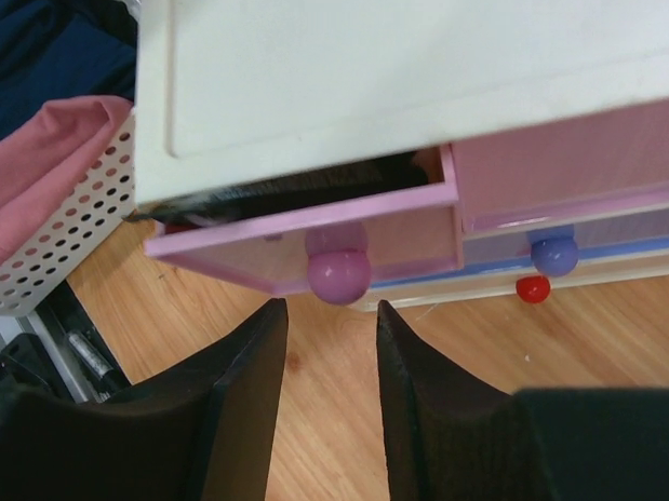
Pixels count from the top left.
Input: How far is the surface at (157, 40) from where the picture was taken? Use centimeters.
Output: 12.3 cm
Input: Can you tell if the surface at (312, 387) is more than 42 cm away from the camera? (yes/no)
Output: no
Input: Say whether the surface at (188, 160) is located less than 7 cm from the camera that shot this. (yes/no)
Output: no
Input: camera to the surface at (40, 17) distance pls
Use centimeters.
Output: 40.0 cm
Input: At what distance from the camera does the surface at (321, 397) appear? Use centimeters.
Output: 33.0 cm
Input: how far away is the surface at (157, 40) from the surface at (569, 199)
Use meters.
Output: 0.129 m
